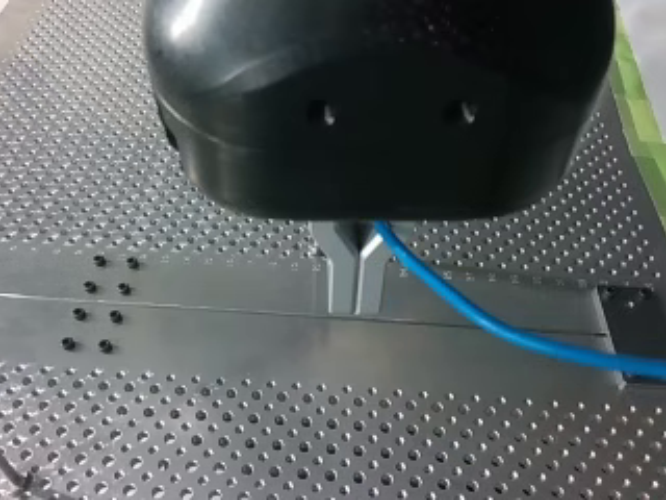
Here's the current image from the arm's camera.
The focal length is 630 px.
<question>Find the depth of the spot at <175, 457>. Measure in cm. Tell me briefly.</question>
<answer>The spot at <175, 457> is at a depth of 45.0 centimetres.</answer>
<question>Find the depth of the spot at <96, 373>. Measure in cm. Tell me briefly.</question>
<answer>The spot at <96, 373> is at a depth of 49.5 centimetres.</answer>
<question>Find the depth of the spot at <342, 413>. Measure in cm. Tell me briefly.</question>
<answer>The spot at <342, 413> is at a depth of 48.1 centimetres.</answer>
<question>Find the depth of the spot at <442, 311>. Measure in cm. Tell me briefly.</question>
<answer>The spot at <442, 311> is at a depth of 55.1 centimetres.</answer>
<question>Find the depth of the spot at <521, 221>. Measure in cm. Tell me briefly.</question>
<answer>The spot at <521, 221> is at a depth of 62.9 centimetres.</answer>
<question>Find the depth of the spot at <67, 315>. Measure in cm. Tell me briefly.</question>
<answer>The spot at <67, 315> is at a depth of 52.8 centimetres.</answer>
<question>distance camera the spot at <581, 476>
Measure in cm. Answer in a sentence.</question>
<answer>The image puts the spot at <581, 476> at a depth of 46.0 centimetres.</answer>
